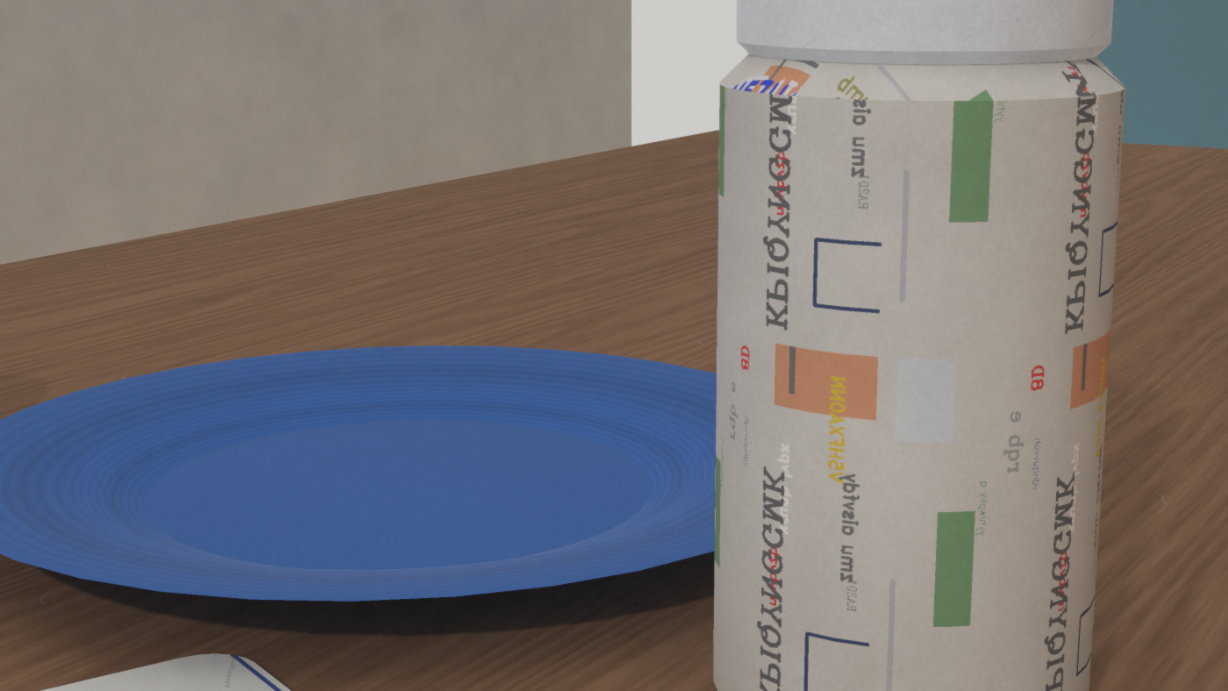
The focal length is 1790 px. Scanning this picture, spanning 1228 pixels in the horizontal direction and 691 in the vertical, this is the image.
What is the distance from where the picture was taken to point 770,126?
0.275 m

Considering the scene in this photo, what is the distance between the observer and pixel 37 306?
2.202 feet

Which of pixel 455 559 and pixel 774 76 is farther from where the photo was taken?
pixel 455 559

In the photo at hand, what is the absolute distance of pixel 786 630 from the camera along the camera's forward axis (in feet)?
0.948

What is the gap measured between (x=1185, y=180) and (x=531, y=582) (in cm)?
77.7

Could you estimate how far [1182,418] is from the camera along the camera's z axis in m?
0.510

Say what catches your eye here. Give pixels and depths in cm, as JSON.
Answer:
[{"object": "plate", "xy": [367, 473], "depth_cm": 43.7}]

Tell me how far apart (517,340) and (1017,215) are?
35.8 centimetres

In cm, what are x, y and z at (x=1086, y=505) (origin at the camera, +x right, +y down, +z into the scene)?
(7.6, 2.6, 28.9)

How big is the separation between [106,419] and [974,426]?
0.857ft

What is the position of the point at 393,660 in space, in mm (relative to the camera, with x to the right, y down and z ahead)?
(-42, 60, 340)

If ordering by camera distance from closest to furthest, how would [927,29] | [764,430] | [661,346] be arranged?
1. [927,29]
2. [764,430]
3. [661,346]

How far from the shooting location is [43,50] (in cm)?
91.2

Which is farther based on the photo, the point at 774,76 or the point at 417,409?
the point at 417,409

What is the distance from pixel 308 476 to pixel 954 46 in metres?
0.226

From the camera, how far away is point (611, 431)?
0.467m

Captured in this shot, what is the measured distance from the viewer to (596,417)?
0.476 meters

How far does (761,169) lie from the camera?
278 mm
